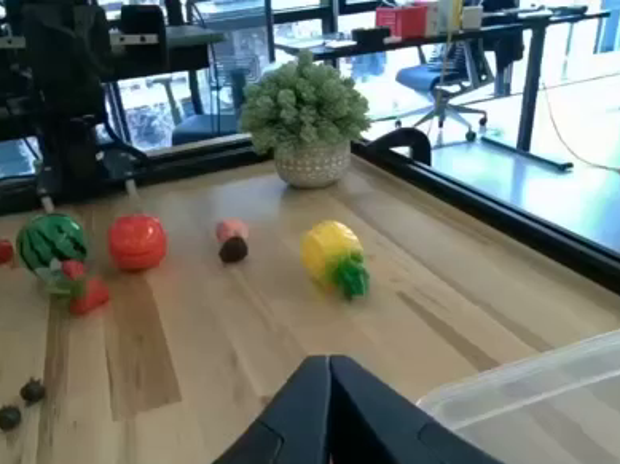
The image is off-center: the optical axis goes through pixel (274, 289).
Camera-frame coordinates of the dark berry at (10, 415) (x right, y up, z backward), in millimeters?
(-168, -79, -321)

